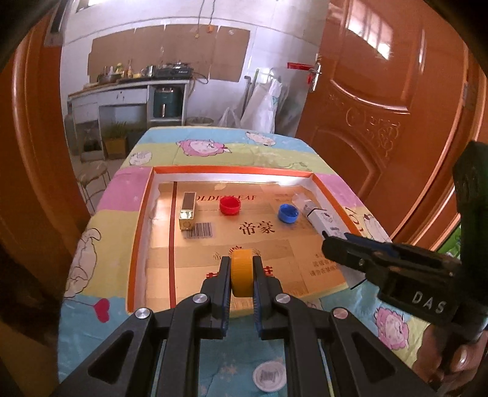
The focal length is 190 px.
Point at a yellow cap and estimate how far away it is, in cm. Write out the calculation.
Pixel: (242, 270)
Opposite edges: (231, 273), (253, 273)
Apparent size = 253 - 231 = 22 px
True size ≈ 1.2 cm
Distance = focal length · true size / apparent size = 190 · 1.2 / 22 = 10.4 cm
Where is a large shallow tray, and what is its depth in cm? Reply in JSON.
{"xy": [139, 232], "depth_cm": 18.8}
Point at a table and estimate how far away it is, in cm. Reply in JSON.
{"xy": [195, 143], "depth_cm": 44.2}
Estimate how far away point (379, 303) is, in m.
0.19
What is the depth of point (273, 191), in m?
0.33
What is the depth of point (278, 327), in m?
0.07
